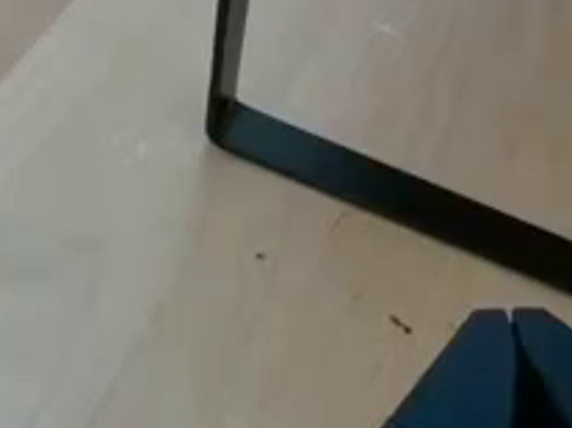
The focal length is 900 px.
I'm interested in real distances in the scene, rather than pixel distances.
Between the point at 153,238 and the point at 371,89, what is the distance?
0.06 meters

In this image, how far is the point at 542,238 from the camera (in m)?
0.17

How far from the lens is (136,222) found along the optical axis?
0.539ft

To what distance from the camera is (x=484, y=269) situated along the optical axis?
0.17 metres

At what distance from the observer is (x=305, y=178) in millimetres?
174

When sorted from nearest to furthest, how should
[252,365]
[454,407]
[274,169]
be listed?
[454,407] → [252,365] → [274,169]

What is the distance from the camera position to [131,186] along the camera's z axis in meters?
0.17

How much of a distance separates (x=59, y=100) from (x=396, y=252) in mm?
70

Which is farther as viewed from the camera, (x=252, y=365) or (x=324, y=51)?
(x=324, y=51)

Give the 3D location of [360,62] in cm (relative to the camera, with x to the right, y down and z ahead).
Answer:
(1.7, -3.3, 19.2)

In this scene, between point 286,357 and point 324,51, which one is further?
point 324,51

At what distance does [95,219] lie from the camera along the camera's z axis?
16.4cm

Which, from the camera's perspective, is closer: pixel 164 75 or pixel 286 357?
pixel 286 357

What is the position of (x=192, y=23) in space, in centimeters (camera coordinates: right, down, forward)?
(-1.9, -4.0, 19.1)

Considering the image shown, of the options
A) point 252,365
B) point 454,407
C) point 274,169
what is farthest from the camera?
point 274,169

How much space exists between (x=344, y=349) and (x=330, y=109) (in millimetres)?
53

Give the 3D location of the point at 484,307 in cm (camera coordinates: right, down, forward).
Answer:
(3.7, 1.8, 16.4)

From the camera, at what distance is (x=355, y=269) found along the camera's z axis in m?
0.17

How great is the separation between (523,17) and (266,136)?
7.4 cm

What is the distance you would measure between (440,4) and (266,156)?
0.06 meters

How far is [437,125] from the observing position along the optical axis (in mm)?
185

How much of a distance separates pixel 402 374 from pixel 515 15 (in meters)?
0.10

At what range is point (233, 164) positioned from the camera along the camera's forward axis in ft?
0.57
